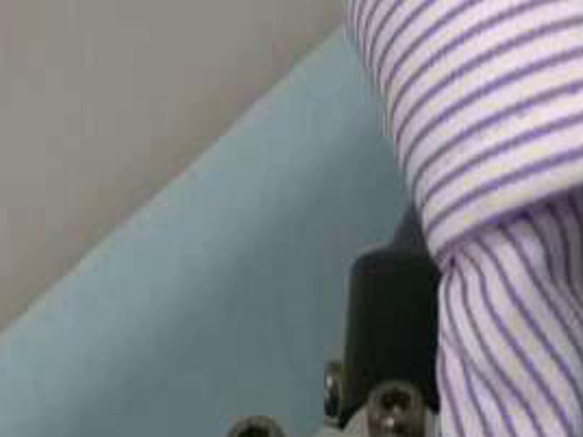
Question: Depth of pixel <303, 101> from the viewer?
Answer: Looks like 55.3 centimetres.

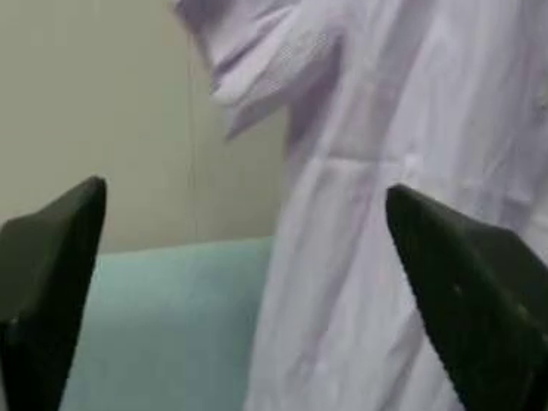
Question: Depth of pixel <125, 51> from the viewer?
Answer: Looks like 55.7 centimetres.

